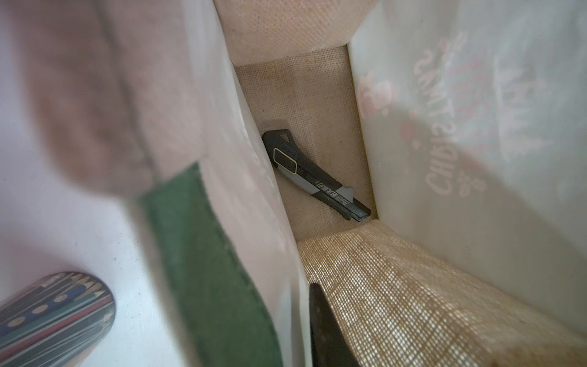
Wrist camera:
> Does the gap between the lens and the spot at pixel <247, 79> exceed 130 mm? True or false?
True.
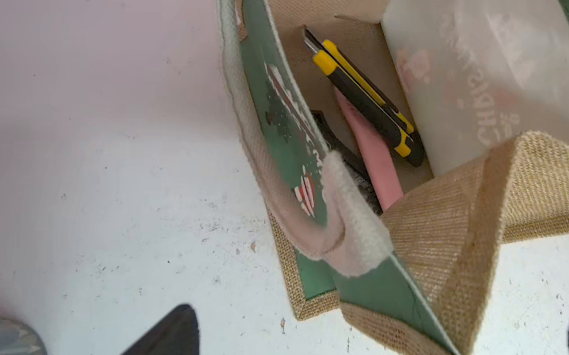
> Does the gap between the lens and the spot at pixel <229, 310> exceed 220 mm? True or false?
True.
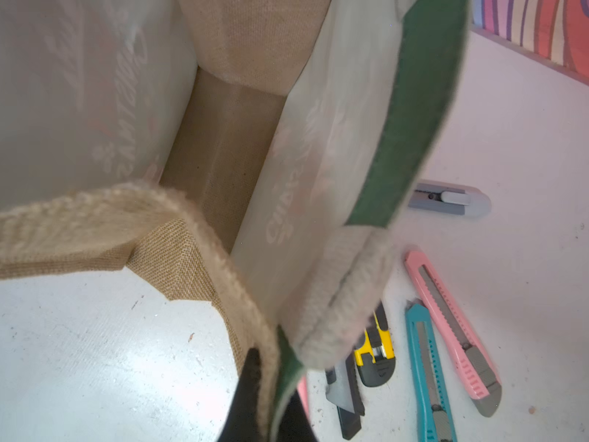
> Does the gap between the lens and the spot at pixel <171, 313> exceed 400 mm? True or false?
False.
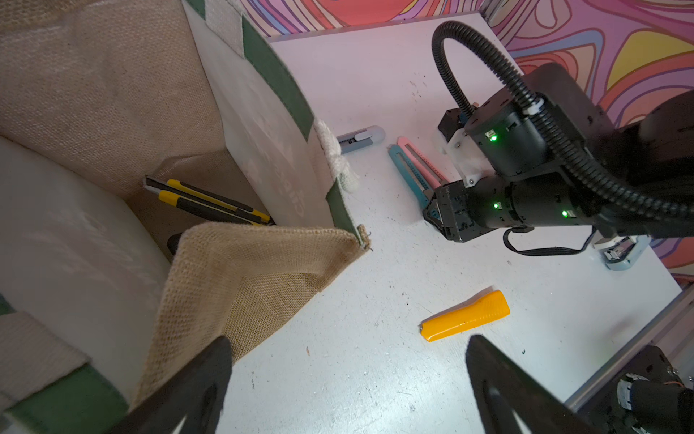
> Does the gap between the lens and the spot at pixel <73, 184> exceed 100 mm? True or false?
True.
